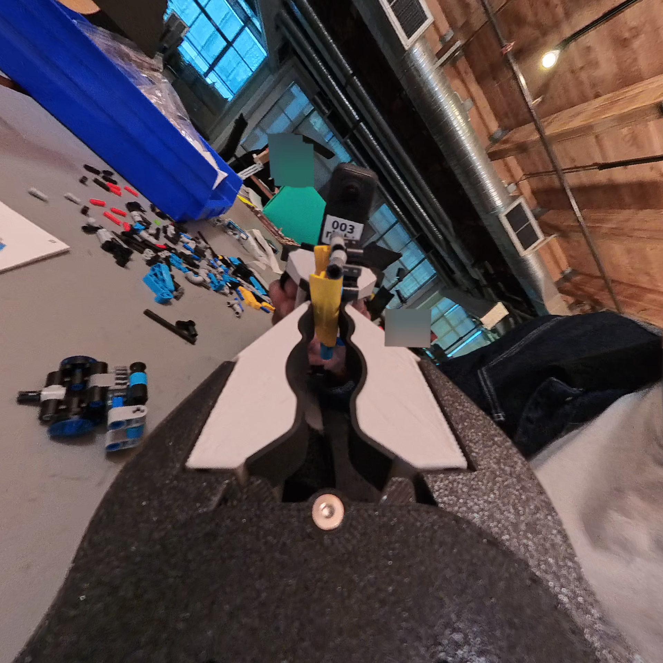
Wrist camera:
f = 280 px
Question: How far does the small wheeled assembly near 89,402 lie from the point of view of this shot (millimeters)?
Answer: 133 mm

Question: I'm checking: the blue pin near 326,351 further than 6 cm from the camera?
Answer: Yes

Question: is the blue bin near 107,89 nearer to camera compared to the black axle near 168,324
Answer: No

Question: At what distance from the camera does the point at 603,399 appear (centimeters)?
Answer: 28.9 cm

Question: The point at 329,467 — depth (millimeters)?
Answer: 288 mm

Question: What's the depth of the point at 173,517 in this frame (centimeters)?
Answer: 5.4 cm

